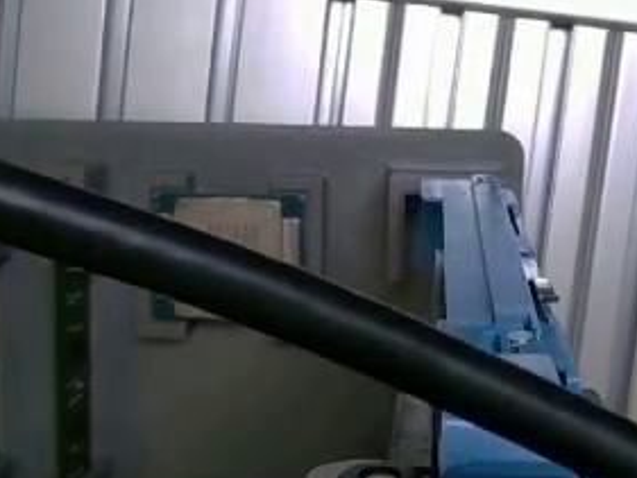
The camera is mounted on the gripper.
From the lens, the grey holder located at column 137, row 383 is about 13.2in away.
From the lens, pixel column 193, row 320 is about 13.0in away.
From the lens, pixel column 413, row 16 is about 12.4in away.
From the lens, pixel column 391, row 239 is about 12.1in away.
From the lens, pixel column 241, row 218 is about 12.1in away.
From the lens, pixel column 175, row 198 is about 12.3in away.
